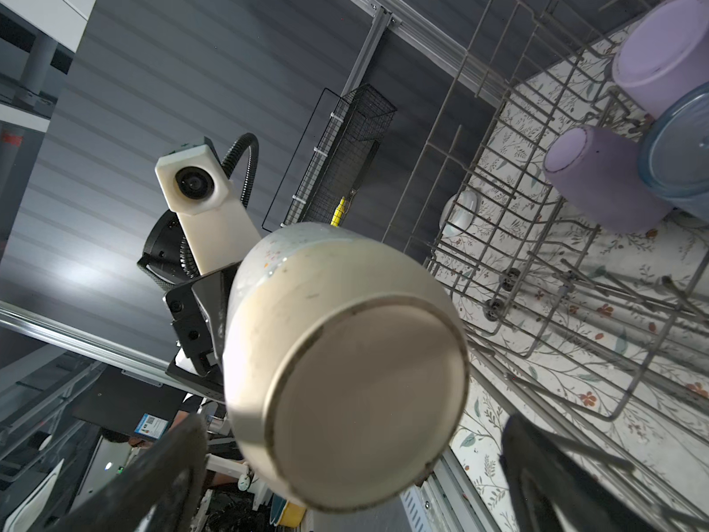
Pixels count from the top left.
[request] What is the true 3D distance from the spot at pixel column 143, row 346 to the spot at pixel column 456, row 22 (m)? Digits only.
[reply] 1.076
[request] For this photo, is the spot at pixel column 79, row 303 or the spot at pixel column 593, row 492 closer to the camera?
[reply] spot at pixel column 593, row 492
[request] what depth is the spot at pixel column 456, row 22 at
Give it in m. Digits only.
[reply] 0.696
